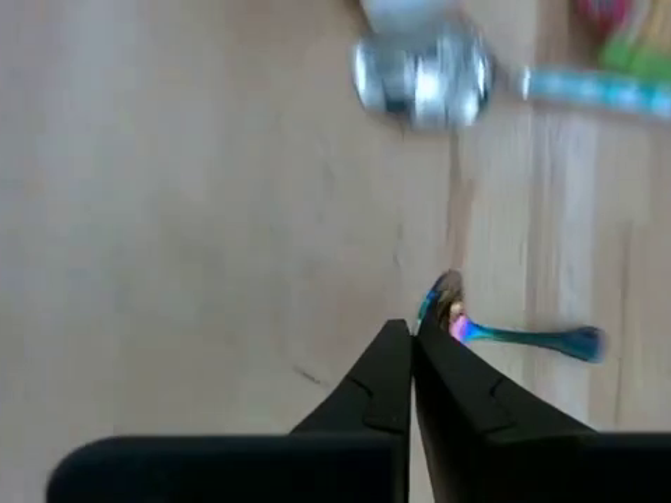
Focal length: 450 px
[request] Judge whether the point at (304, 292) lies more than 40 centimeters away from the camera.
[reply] No
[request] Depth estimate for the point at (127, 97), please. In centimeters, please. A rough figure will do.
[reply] About 14 centimeters
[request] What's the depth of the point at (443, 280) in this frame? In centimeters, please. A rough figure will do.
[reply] About 18 centimeters
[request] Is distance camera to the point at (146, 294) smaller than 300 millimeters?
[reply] Yes
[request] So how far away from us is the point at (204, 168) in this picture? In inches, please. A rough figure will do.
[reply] About 6 inches
